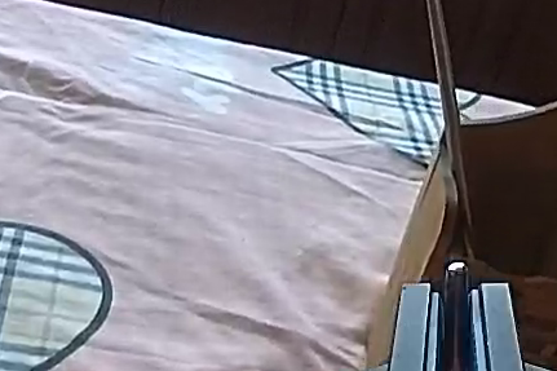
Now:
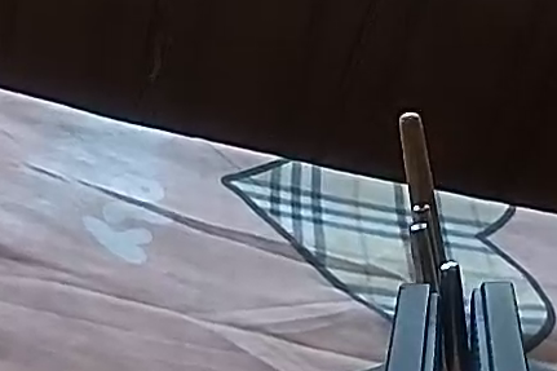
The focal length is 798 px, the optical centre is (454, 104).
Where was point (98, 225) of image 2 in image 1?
[191, 92]
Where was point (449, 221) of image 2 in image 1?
[432, 99]
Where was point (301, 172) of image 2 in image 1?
[326, 67]
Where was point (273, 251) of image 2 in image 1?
[312, 111]
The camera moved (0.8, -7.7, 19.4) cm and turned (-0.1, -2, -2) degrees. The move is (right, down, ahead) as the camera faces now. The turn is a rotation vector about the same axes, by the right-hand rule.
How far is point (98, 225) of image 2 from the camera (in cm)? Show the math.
Same point in image 1: (191, 92)
Lens distortion: too large to triangulate
Estimated depth ≈ 37.3 cm
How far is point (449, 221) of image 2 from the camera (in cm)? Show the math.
Same point in image 1: (432, 99)
Lens distortion: small
Without the rotation = (432, 99) rotated by (0.1, 2, 2) degrees = (460, 97)
Disparity in y = 97 - 221 = -124 px
Pixels from centre = 97 - 104 = -7 px
Depth = (focal length × move down - pixels from centre × move ahead) / disparity = (798 × (-7.7) - (-7) × 19.4) / (-124) = (-6144.6 - (-135.8)) / (-124) = -6008.8 / (-124) = 48.5 cm
